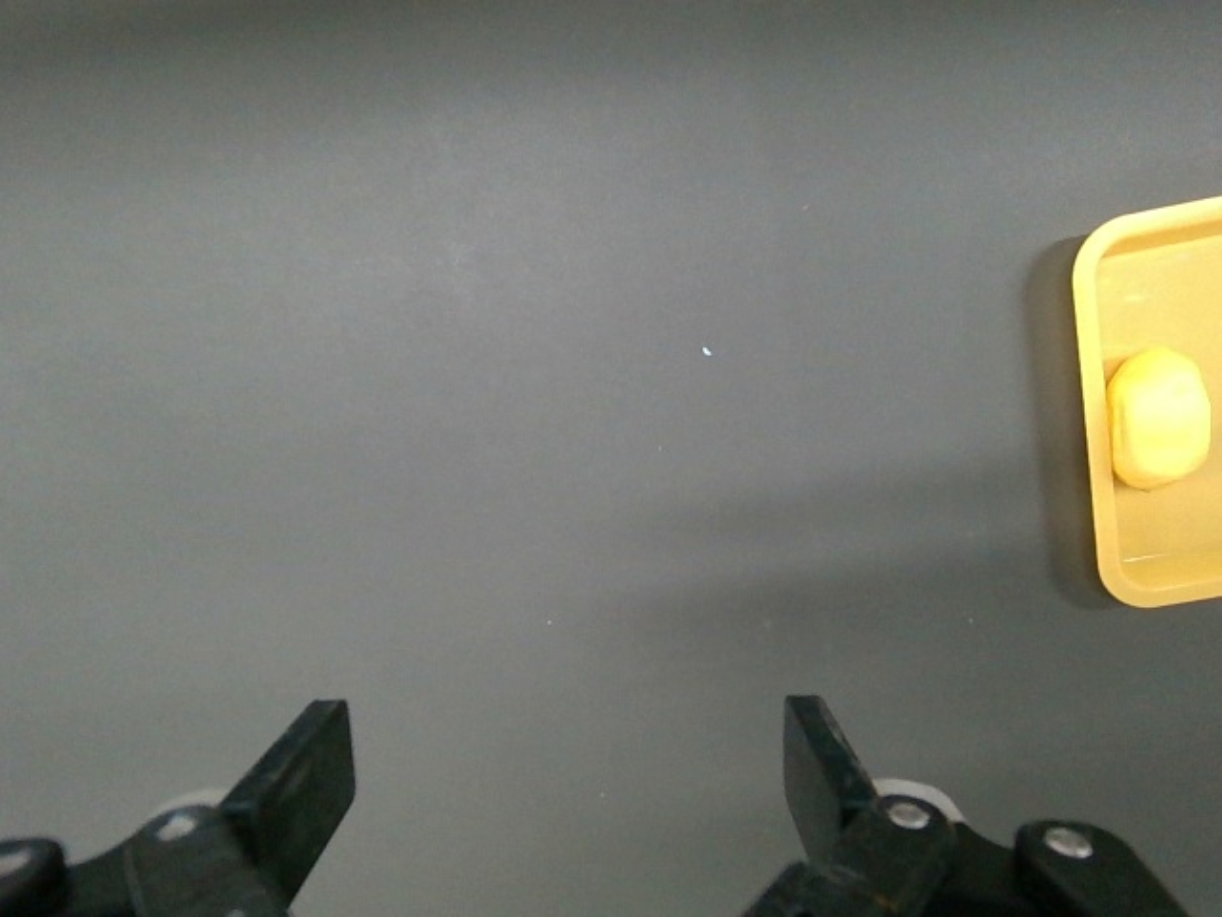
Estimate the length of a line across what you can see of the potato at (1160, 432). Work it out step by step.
Actual span ≈ 8.9 cm
Endpoints: (1154, 348), (1165, 483)
Span in pixels = √((1165 - 1154)² + (483 - 348)²) = 135 px
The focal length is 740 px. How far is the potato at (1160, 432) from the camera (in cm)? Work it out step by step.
Distance = focal length · actual span / span in pixels = 740 · 8.9 / 135 = 48.8 cm
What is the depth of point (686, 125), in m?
0.489
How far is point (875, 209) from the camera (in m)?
0.495
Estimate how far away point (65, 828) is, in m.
0.588
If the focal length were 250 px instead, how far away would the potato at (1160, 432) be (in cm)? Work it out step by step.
Distance = focal length · actual span / span in pixels = 250 · 8.9 / 135 = 16.5 cm
